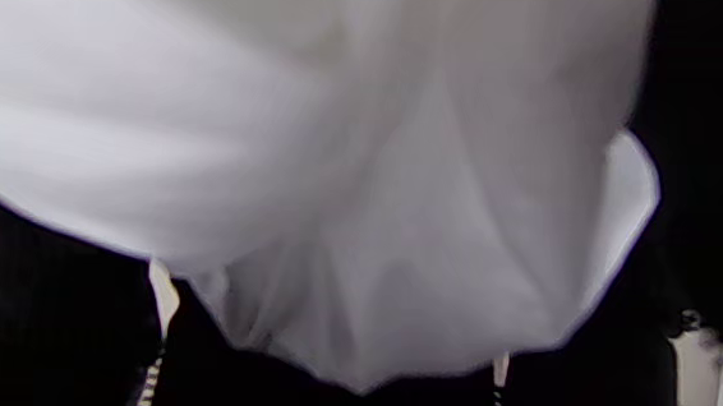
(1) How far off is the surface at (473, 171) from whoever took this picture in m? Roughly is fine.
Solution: 0.09
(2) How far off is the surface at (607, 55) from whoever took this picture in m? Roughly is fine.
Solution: 0.08
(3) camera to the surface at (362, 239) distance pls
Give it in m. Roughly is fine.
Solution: 0.09
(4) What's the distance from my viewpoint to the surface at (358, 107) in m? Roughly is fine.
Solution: 0.09
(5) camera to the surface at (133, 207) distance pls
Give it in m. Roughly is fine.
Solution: 0.09
